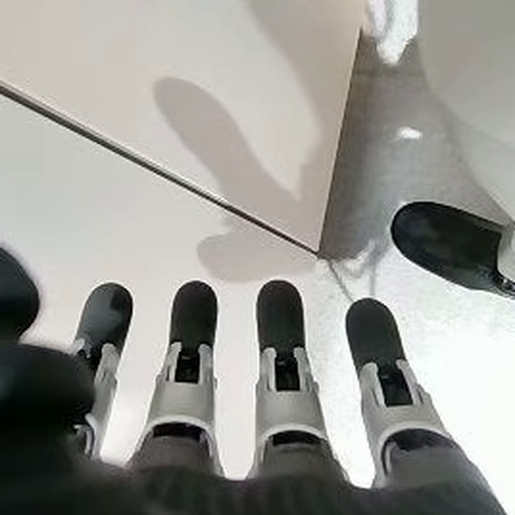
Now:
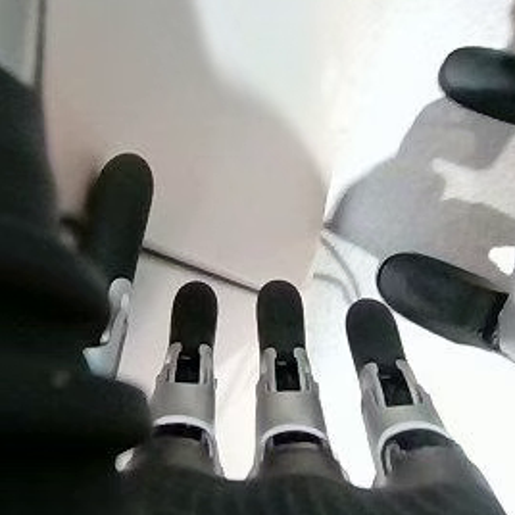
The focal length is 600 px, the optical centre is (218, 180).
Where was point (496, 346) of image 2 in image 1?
[508, 286]
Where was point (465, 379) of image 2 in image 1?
[477, 322]
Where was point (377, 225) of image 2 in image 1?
[391, 177]
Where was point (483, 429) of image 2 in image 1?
[494, 369]
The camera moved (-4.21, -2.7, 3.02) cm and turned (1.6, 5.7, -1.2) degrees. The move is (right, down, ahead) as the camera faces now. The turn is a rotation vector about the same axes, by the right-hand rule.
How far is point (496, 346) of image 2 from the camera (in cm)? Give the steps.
Same point in image 1: (508, 286)
Lens distortion: too large to triangulate
Depth by eye ~ 52.9 cm
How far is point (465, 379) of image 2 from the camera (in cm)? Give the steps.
Same point in image 1: (477, 322)
Lens distortion: too large to triangulate
Depth by eye ~ 53.5 cm
